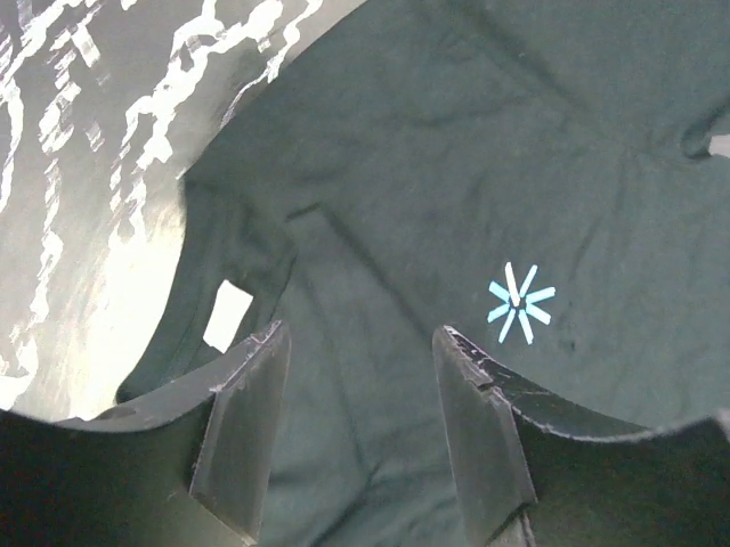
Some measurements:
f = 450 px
After a top-bottom mirror of this image, would the white label at pixel (232,304) sit in the right or left half?
left

Where should a text box go to avoid covering the white label at pixel (232,304), right or left?
right

